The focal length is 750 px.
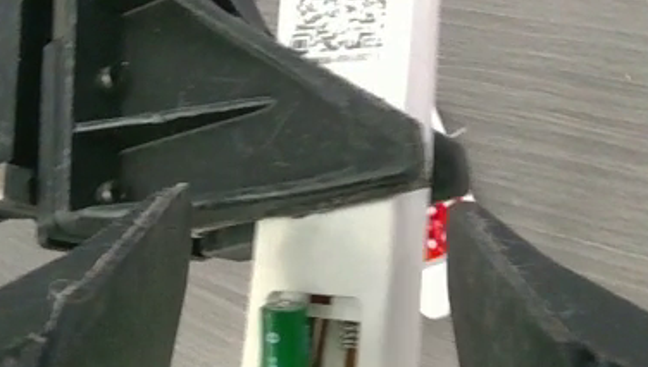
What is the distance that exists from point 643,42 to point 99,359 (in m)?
0.429

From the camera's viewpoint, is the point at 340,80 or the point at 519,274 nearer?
the point at 519,274

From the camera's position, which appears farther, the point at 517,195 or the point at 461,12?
the point at 461,12

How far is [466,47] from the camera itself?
0.492 m

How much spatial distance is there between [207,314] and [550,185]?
0.779ft

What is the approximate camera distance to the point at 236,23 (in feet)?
0.572

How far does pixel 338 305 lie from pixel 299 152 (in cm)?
3.3

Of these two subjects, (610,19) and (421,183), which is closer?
(421,183)

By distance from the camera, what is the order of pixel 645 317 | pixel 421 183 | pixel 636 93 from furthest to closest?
1. pixel 636 93
2. pixel 421 183
3. pixel 645 317

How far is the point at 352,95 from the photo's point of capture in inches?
6.17

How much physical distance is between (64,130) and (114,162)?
14 mm

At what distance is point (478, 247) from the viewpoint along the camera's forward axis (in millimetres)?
118

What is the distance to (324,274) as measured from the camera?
163 millimetres

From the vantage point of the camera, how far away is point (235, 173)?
0.167 meters

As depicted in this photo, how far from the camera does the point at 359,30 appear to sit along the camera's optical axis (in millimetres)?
170

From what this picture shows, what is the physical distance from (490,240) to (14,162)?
118 mm

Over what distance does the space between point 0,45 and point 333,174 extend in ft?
0.319

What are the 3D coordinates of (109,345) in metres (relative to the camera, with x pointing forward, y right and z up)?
(0.098, -0.028, -0.021)

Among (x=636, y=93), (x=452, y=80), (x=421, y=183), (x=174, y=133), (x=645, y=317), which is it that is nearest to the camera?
(x=645, y=317)

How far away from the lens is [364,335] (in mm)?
156

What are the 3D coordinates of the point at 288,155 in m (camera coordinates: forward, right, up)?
(0.161, -0.008, 0.006)

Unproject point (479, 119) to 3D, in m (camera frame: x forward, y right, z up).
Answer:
(0.471, 0.099, 0.041)

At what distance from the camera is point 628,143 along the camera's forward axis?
429 millimetres
